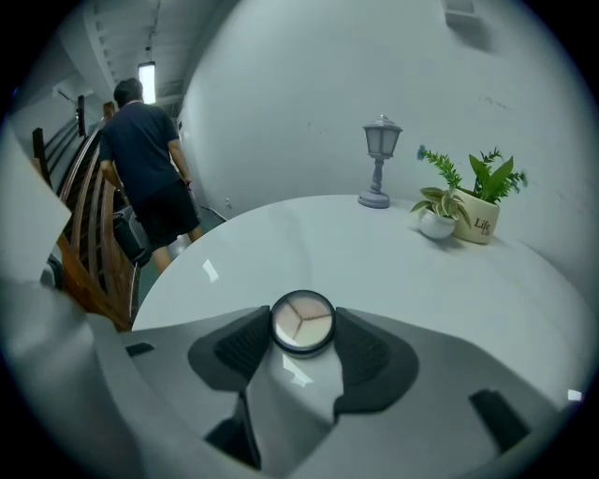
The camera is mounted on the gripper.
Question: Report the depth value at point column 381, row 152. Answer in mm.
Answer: about 230 mm

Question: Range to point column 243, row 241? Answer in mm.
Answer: about 210 mm

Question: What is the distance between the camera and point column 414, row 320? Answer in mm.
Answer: about 95 mm

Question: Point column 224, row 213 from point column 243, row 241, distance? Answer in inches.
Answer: about 77.9 in

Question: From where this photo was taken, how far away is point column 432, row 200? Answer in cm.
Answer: about 16.4 cm

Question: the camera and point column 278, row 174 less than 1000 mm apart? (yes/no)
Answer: yes

